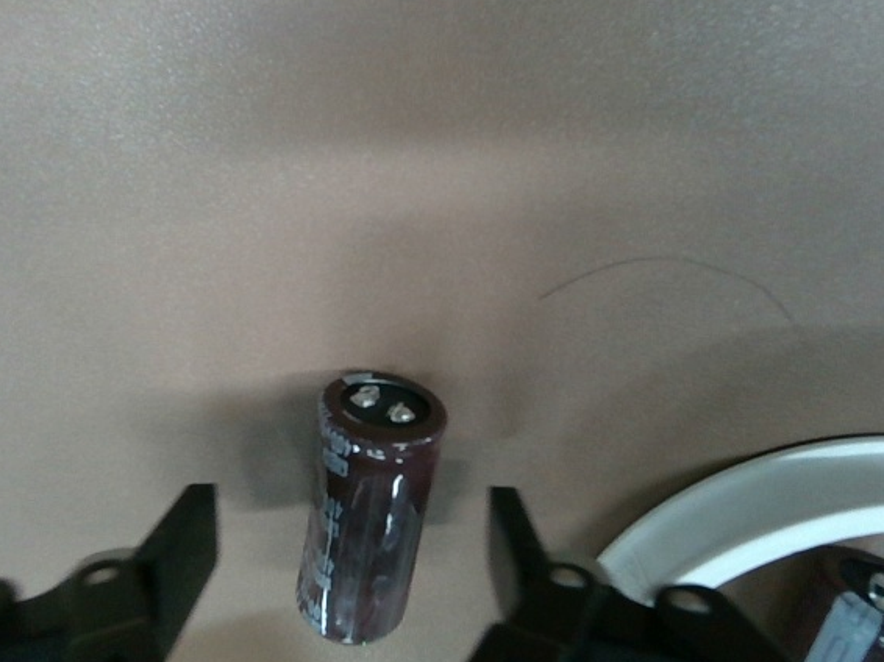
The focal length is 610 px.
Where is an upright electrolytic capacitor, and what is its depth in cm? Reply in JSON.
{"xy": [372, 506], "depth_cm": 13.3}
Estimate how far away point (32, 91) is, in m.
0.132
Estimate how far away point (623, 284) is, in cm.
14.2
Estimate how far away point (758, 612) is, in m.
0.177
